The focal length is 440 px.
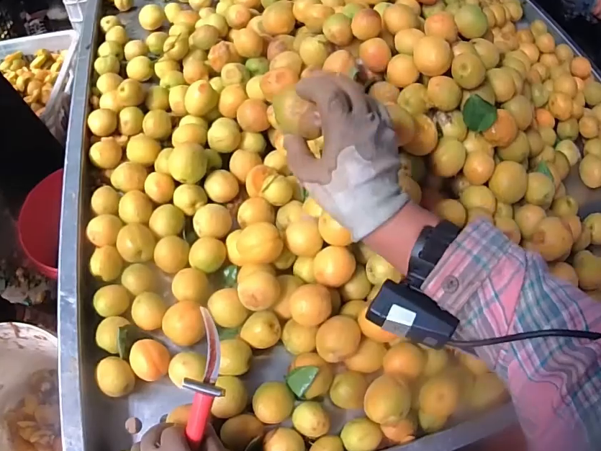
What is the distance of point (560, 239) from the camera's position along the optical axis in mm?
475

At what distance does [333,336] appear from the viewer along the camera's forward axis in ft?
1.454

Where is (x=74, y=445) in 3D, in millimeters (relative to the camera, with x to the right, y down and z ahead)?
(-214, 233, 367)

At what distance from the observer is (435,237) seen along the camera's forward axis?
0.337m

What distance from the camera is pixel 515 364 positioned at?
0.299 meters

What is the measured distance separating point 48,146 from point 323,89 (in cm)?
78.7

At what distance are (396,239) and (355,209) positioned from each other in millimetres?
42

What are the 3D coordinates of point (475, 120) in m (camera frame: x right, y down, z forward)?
(0.232, -0.127, 0.532)

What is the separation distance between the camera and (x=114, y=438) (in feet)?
1.363

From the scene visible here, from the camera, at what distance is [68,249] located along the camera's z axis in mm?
479

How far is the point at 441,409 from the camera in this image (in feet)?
1.380

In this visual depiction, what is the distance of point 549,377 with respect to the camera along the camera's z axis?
0.272 m

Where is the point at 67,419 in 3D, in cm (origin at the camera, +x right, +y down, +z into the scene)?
(-22.6, 20.8, 37.8)

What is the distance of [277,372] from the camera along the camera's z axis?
0.491m
